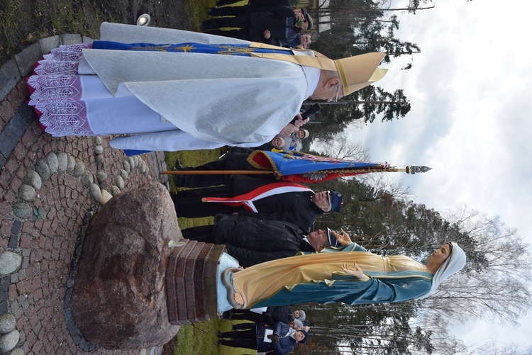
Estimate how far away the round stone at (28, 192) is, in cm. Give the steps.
Edges: (18, 193), (36, 193)
True size: about 15.9 cm
Size in pixels = 36 - 18 = 18 px
Focal length: about 390 px
Distance from the camera = focal length * true size / size in pixels = 390 * 15.9 / 18 = 344.5 cm
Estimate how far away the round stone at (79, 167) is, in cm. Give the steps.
Edges: (80, 160), (76, 177)
True size: about 19.1 cm
Size in pixels = sqrt((80 - 76)^2 + (177 - 160)^2) = 17 px
Distance from the camera = focal length * true size / size in pixels = 390 * 19.1 / 17 = 438.2 cm
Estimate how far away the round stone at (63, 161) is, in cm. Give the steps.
Edges: (62, 152), (62, 173)
True size: about 21.4 cm
Size in pixels = 173 - 152 = 21 px
Distance from the camera = focal length * true size / size in pixels = 390 * 21.4 / 21 = 397.4 cm
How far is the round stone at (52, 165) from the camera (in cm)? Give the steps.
Edges: (49, 153), (56, 172)
True size: about 19.7 cm
Size in pixels = sqrt((56 - 49)^2 + (172 - 153)^2) = 20 px
Distance from the camera = focal length * true size / size in pixels = 390 * 19.7 / 20 = 384.1 cm
